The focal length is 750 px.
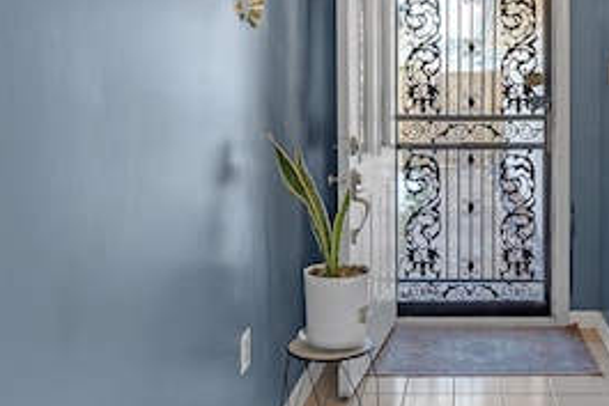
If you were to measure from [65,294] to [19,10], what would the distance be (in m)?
0.48

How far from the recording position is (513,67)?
4.04 m

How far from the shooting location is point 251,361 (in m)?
2.54

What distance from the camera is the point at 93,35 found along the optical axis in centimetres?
146

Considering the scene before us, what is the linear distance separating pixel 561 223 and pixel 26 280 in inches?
124

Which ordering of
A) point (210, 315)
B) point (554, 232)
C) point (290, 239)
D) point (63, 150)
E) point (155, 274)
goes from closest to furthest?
point (63, 150) → point (155, 274) → point (210, 315) → point (290, 239) → point (554, 232)

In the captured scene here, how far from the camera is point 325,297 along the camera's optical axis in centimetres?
248

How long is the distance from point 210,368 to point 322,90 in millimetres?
1788

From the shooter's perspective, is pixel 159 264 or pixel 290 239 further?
pixel 290 239

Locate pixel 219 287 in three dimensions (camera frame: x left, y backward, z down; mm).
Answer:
(216, -2224, 225)

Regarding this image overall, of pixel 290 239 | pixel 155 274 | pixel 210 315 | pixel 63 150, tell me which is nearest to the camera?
pixel 63 150

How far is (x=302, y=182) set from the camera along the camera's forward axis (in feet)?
8.42

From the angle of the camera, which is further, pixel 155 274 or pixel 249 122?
pixel 249 122

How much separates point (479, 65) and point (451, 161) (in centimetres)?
58

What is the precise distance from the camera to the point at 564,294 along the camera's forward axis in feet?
12.9

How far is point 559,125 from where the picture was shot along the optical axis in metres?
3.85

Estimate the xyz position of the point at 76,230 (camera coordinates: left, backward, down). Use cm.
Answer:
(38, -145, 4)

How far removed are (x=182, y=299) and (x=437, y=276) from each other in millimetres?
2642

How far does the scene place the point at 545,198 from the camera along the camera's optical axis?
4.12 meters

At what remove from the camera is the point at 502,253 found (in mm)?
4289

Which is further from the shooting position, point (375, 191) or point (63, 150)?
point (375, 191)

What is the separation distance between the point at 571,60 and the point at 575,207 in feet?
2.63

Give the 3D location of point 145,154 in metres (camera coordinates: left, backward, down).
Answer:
(0.32, -1.71, -0.11)
